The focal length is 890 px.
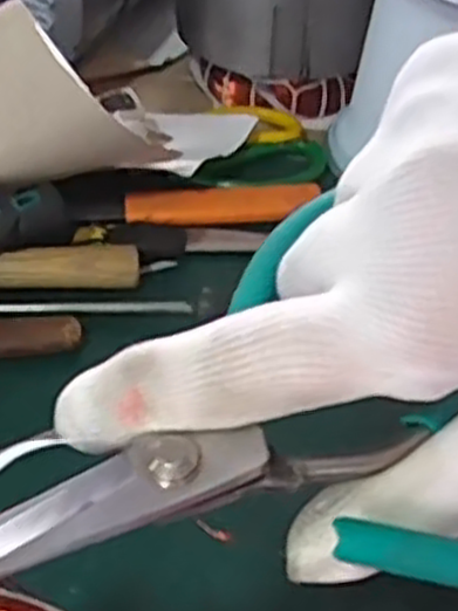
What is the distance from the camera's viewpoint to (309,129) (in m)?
0.658

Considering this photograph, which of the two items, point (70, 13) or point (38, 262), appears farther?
point (70, 13)

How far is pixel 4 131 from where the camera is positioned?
18.17 inches

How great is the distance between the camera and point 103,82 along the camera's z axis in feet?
2.250

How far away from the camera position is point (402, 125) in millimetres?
177

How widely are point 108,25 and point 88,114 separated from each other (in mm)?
252

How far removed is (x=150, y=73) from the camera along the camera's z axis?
0.688 m

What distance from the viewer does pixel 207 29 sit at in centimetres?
62.4

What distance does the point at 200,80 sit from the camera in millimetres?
665

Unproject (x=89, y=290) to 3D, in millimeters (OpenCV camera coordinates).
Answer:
(-76, -8, 485)

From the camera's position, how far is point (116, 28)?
684mm

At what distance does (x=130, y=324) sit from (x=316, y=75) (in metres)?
0.254

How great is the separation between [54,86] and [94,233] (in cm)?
9.7

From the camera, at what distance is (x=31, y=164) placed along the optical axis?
47.3 cm

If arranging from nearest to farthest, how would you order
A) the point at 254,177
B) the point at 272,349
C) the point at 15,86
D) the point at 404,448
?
the point at 272,349 → the point at 404,448 → the point at 15,86 → the point at 254,177

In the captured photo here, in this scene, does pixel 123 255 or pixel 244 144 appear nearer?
pixel 123 255

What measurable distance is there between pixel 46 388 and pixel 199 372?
1.007 feet

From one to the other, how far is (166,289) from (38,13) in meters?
0.233

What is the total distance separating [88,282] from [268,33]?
230 millimetres

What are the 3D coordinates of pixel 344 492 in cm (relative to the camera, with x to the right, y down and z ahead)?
(2.4, 3.9, 18.5)

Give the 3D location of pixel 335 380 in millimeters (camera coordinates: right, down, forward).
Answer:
(20, 14, 166)

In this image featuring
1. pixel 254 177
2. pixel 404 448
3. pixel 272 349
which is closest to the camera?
pixel 272 349

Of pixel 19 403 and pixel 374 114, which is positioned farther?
pixel 374 114
